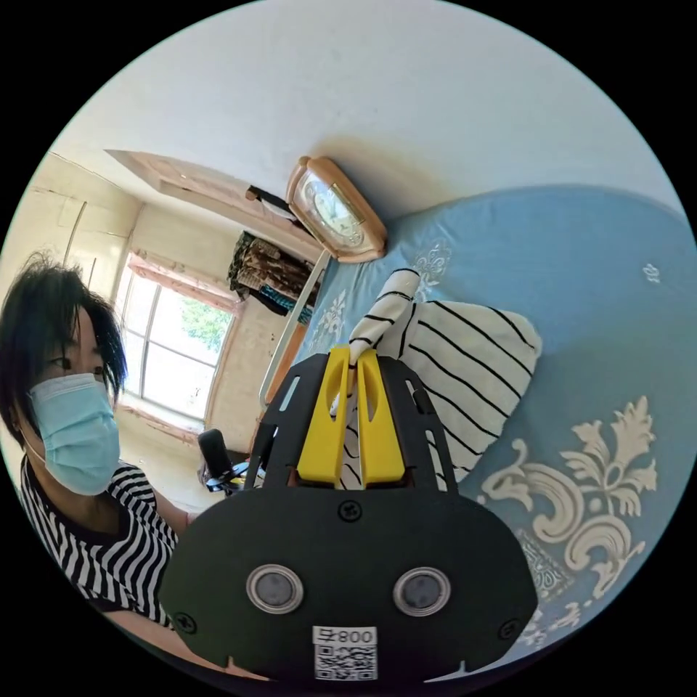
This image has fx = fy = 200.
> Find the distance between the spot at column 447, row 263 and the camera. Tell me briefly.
About 39.2 cm.
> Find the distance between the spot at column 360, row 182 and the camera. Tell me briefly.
About 52.3 cm.
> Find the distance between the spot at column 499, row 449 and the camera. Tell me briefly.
About 20.0 cm.
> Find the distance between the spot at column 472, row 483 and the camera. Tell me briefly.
About 21.1 cm.
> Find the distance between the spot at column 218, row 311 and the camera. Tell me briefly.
About 299.6 cm.
